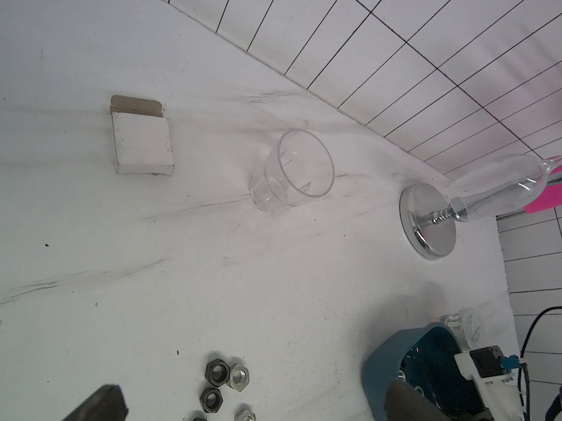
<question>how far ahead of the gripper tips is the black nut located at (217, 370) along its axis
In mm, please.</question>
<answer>about 150 millimeters</answer>
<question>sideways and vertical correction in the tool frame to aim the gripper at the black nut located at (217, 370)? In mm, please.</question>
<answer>28 millimeters to the left; 176 millimeters down</answer>
